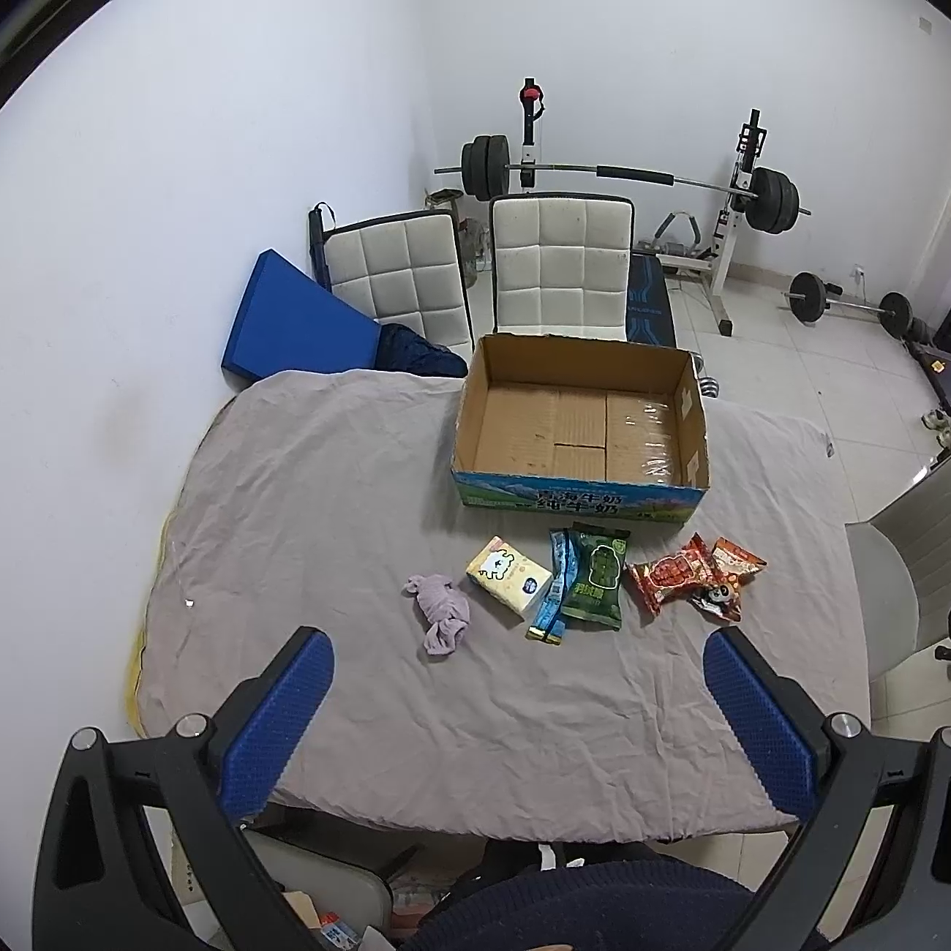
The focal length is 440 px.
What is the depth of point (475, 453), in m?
0.673
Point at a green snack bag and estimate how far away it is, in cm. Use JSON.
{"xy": [593, 599], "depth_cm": 54.9}
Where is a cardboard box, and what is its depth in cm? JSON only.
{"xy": [565, 424], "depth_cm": 70.2}
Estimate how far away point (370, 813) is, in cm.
40.7
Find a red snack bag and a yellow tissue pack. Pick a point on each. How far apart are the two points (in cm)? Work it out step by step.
Red snack bag: pixel (682, 573), depth: about 56.0 cm
Yellow tissue pack: pixel (500, 566), depth: about 55.7 cm
Difference in the image plane: about 24.3 cm
Depth difference = 56.0 - 55.7 = 0.3 cm
Distance = sqrt(difference in the image plane^2 + depth difference^2) = sqrt(24.3^2 + 0.3^2) = 24.3 cm
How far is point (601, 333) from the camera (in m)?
1.328
